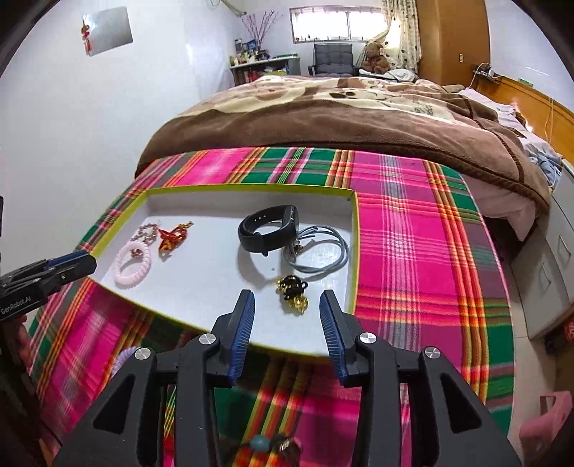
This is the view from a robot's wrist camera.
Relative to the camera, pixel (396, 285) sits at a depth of 6.3 inches.
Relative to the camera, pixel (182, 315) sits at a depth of 6.5 inches.
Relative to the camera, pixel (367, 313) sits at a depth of 5.9 inches.
